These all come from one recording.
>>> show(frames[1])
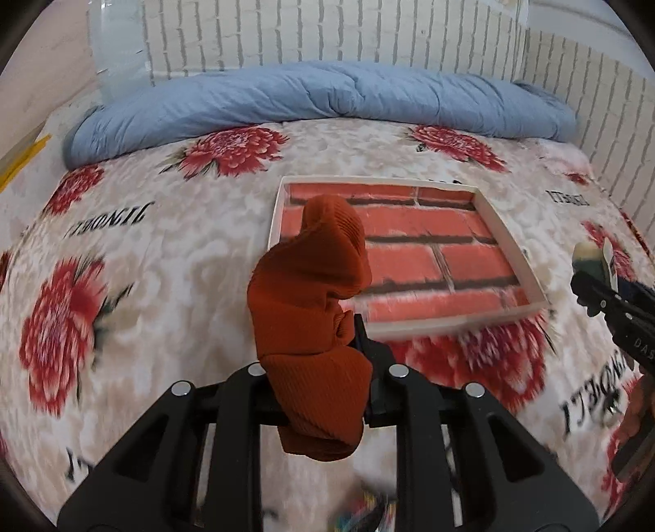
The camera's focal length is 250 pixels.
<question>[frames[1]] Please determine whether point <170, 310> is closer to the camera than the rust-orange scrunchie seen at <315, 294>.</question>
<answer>Nope</answer>
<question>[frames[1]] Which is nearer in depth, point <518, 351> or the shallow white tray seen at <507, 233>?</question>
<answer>Point <518, 351></answer>
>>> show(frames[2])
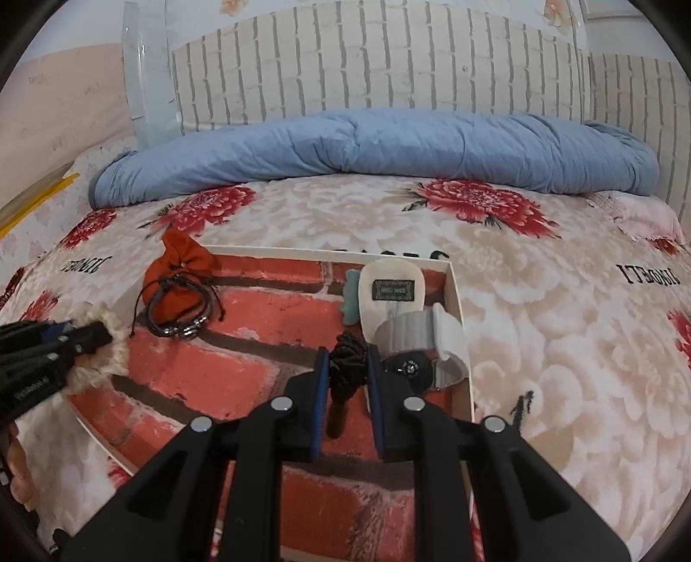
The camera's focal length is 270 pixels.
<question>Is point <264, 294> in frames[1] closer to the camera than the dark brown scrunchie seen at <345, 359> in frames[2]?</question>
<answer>Yep</answer>
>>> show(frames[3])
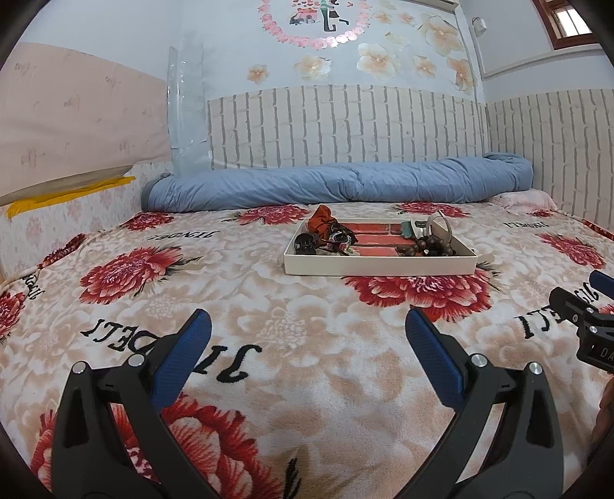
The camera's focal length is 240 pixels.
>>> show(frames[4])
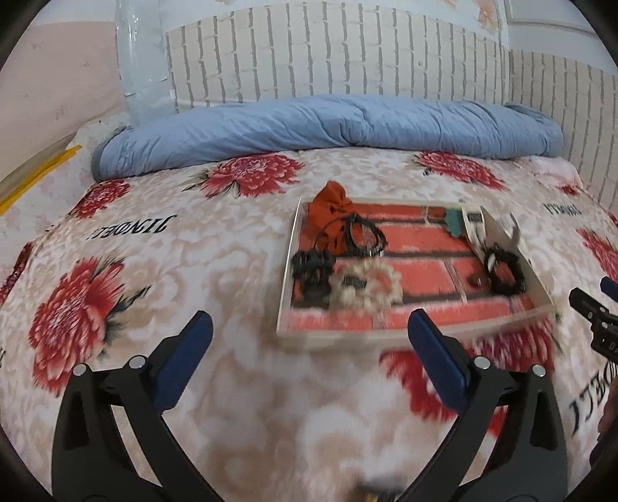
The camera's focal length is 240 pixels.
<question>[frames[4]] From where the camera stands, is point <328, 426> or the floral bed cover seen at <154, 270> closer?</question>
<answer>Point <328, 426></answer>
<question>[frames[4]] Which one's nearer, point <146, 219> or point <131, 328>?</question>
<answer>Point <131, 328></answer>
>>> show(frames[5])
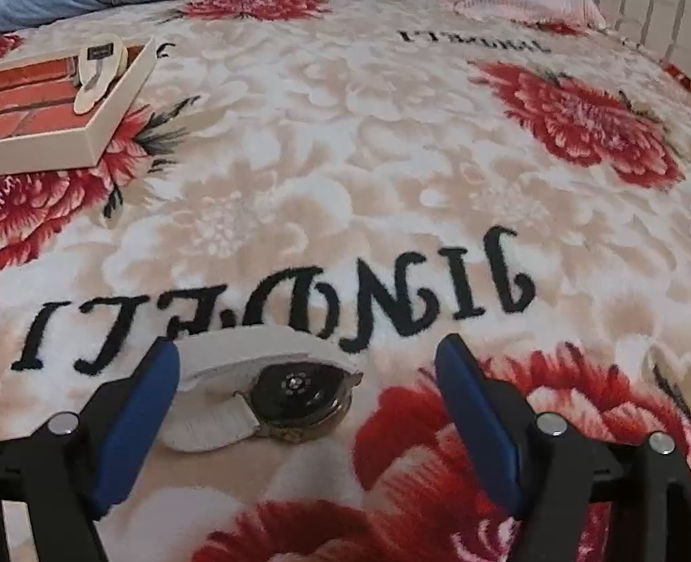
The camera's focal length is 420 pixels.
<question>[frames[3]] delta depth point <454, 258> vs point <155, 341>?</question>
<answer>10.8cm</answer>
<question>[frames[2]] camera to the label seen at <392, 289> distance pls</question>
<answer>20.2cm</answer>
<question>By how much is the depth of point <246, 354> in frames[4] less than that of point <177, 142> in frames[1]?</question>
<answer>36.0cm</answer>
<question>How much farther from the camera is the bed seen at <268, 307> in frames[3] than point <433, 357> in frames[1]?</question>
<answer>7.8cm</answer>
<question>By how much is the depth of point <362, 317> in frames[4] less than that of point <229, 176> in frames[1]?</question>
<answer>18.8cm</answer>
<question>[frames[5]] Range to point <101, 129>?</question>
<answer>27.6cm</answer>
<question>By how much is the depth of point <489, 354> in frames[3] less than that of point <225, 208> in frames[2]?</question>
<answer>31.2cm</answer>
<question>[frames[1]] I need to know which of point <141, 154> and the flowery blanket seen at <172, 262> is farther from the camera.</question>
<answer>Point <141, 154></answer>
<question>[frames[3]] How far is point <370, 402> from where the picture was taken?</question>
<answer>15.6cm</answer>
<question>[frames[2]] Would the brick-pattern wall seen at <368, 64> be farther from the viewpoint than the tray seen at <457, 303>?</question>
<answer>Yep</answer>
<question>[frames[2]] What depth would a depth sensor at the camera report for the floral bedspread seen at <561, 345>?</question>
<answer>17.6cm</answer>
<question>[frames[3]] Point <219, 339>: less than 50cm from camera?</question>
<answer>Yep</answer>
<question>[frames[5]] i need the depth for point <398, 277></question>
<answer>22.3cm</answer>
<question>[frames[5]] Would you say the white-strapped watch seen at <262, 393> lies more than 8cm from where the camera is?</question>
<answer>Yep</answer>
